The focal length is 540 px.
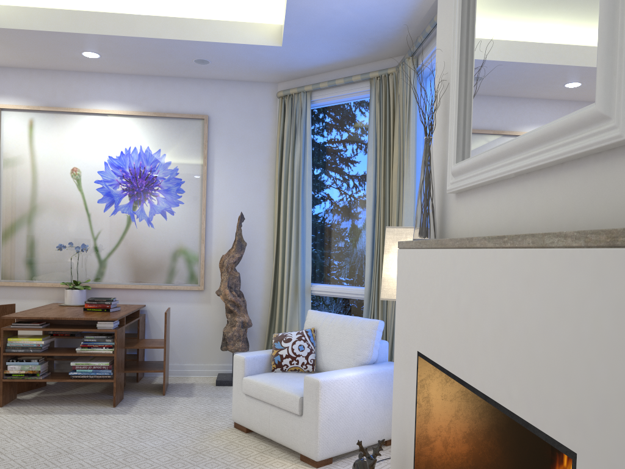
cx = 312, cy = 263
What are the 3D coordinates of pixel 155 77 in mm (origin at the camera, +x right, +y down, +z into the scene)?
(-1298, -1539, 4482)

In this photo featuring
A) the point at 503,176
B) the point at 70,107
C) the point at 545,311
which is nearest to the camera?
the point at 545,311

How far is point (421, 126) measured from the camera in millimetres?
3658

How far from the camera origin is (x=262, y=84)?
4566 mm

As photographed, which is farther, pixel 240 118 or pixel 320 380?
pixel 240 118

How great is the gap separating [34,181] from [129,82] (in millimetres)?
1121

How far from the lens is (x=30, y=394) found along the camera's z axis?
3888 mm

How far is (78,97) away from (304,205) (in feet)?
6.76

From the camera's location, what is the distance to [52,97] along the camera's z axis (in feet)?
14.5

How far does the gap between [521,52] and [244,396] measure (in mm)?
2471

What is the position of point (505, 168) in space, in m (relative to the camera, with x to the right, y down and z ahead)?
(0.46, -0.23, 1.30)

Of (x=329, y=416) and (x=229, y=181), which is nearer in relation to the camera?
(x=329, y=416)

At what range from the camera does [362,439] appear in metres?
2.90

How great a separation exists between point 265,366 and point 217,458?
25.6 inches

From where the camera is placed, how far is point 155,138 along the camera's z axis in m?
4.49

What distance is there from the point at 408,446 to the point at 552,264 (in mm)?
1055

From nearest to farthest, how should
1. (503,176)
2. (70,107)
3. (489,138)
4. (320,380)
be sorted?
(503,176) < (489,138) < (320,380) < (70,107)

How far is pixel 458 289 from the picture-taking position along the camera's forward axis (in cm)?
138

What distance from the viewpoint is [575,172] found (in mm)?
1051

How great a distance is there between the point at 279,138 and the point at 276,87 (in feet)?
1.58

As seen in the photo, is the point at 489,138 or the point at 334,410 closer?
the point at 489,138

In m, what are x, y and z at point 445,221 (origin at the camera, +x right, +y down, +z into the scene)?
(0.44, -0.14, 1.79)

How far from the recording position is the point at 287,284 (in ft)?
14.4
